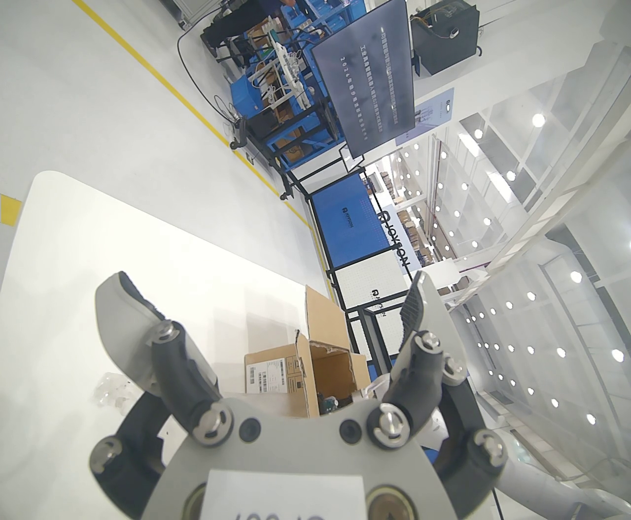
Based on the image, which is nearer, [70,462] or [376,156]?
[70,462]

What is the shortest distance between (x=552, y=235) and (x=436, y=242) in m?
2.289

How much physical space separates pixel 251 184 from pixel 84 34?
157.0 cm

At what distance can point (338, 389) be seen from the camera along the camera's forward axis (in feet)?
2.091

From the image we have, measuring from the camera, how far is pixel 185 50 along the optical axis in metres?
2.194

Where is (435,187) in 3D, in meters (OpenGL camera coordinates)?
(3.220, 1.860, -5.608)

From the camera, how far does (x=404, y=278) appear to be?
328.1 centimetres

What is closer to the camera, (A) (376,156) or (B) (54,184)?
(B) (54,184)

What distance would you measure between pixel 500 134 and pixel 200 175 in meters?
5.077

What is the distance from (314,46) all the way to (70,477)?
2.679 meters

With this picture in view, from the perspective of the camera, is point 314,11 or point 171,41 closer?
point 171,41

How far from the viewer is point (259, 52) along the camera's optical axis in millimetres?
3120

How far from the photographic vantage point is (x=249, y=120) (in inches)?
97.10

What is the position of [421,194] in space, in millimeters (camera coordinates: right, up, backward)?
(2965, 1719, -5761)

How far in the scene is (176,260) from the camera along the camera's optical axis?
1.490ft

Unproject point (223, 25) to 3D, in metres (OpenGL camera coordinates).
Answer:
(-0.948, 2.879, -2.648)

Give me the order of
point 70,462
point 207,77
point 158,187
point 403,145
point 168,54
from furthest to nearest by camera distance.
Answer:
point 403,145, point 207,77, point 168,54, point 158,187, point 70,462

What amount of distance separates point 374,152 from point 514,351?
604.0cm

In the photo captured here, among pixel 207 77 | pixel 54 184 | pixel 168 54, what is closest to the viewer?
pixel 54 184

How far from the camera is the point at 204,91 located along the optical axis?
2269 mm

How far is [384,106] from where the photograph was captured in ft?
8.099

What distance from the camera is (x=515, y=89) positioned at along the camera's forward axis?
304.6 cm

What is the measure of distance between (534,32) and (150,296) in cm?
492.0
